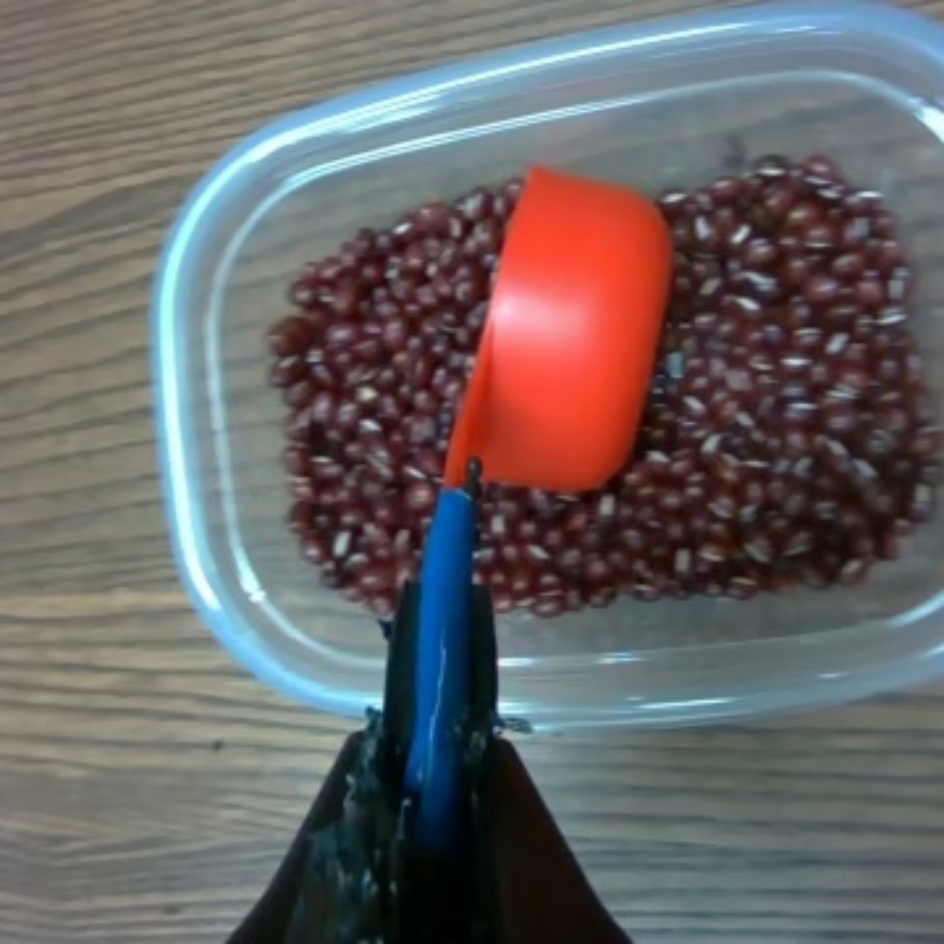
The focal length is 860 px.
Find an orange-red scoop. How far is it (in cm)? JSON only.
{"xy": [565, 357], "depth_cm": 15.6}
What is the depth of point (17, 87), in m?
0.26
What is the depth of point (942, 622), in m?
0.14
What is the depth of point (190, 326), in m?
0.17
